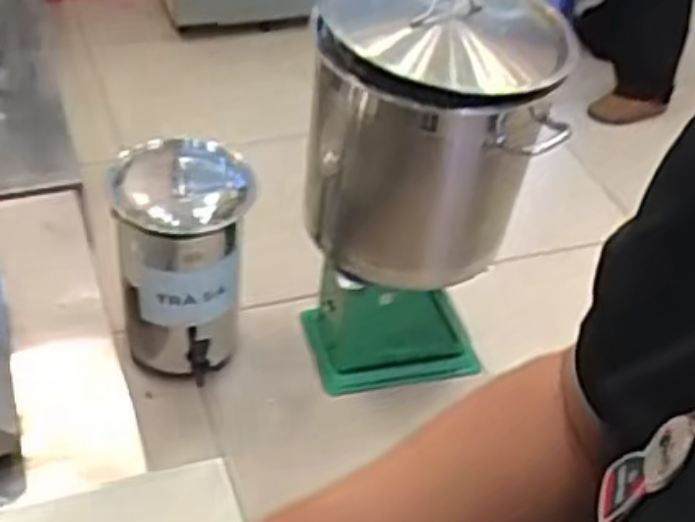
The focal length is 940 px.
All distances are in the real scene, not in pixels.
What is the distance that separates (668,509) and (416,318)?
5.307ft

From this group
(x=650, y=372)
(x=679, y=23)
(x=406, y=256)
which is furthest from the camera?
(x=679, y=23)

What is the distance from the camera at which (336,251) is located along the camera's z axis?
68.40 inches

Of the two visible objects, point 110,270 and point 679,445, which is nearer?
point 679,445

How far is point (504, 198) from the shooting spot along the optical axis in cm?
158.6

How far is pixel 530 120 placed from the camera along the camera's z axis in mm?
1469

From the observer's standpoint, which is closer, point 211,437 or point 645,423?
point 645,423

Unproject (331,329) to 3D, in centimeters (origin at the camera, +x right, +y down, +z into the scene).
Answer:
(-3.3, 13.9, 189.4)

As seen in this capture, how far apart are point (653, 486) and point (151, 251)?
1.397m

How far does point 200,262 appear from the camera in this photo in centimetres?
166.5

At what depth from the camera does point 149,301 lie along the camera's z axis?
66.47 inches

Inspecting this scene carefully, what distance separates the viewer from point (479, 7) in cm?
154.3

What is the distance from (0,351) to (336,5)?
856mm

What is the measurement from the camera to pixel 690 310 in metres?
0.314

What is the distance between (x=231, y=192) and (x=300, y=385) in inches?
19.51

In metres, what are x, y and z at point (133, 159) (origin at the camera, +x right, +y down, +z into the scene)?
(-0.394, -0.187, 1.706)

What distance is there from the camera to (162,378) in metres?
1.854

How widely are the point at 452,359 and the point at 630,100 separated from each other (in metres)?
1.198

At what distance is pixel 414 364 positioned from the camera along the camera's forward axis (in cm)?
193.6

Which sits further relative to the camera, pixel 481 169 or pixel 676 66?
pixel 676 66

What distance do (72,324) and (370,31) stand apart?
0.798 meters

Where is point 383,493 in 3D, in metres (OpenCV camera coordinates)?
(0.020, 0.131, 0.529)

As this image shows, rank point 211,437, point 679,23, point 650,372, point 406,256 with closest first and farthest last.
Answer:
point 650,372 < point 406,256 < point 211,437 < point 679,23
